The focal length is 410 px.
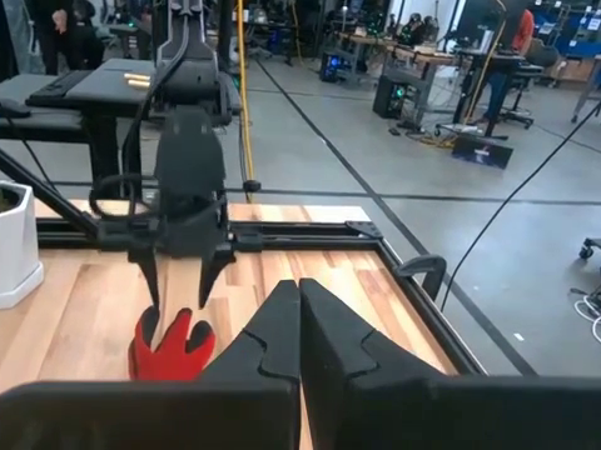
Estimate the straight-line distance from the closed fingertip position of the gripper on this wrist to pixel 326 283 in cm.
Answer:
58.2

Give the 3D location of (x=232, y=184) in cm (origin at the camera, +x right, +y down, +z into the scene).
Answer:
(-52.1, -30.7, 302.8)

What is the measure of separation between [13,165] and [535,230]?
325.9 centimetres

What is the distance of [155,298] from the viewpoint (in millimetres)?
452

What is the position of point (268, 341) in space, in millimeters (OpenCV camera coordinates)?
(-6, 20, 69)

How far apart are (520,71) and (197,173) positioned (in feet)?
16.137

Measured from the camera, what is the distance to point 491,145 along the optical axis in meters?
4.218

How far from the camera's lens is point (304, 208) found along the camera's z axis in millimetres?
903

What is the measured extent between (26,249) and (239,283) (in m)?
0.312

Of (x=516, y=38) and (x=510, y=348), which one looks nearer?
(x=510, y=348)

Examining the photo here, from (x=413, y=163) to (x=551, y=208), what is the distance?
46.83 inches

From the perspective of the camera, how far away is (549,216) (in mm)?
3307

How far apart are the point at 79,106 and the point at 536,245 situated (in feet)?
9.436

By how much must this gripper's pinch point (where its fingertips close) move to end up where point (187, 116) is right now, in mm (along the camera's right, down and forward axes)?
(-98, -114, 235)

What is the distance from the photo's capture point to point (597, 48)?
5689 mm

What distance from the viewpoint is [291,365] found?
0.202 feet

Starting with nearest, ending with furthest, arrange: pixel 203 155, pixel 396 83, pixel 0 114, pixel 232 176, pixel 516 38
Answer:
1. pixel 203 155
2. pixel 0 114
3. pixel 232 176
4. pixel 516 38
5. pixel 396 83

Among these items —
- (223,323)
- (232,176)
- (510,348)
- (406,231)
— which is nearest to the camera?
(223,323)

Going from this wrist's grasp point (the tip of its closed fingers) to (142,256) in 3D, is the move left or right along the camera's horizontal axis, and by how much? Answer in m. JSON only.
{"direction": "left", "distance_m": 0.168}

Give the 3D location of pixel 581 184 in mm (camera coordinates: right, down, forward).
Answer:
(2619, -381, 4059)

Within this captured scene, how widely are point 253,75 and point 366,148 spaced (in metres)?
3.340

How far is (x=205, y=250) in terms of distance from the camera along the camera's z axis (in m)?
0.398

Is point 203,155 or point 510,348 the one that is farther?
point 510,348

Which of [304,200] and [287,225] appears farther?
[304,200]

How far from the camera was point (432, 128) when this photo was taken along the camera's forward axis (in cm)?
499.0

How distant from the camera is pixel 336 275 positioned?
0.707 m

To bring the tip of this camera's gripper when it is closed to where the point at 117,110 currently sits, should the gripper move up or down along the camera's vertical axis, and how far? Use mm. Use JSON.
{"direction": "up", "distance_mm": 317}
